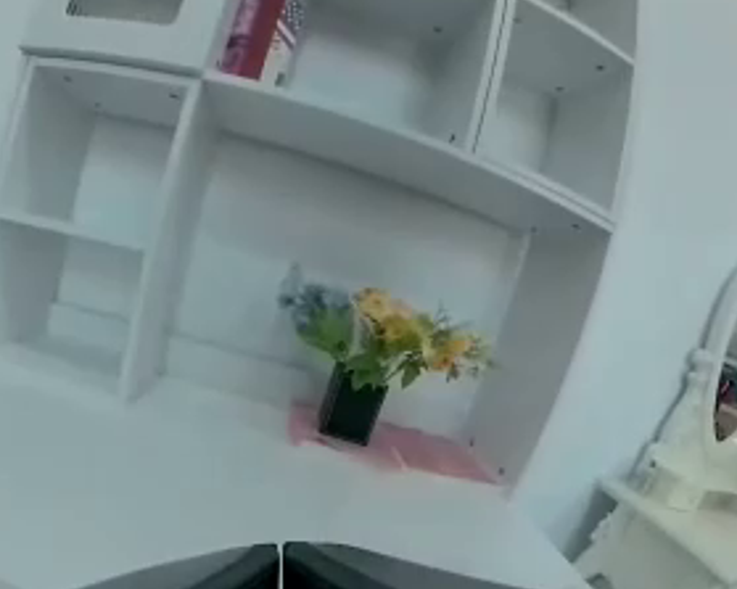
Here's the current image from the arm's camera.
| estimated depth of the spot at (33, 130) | 47.9 centimeters |
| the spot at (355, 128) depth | 60.1 centimeters |
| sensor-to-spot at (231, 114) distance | 64.2 centimeters |
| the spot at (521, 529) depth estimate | 58.4 centimeters |
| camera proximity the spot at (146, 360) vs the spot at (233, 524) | the spot at (233, 524) |
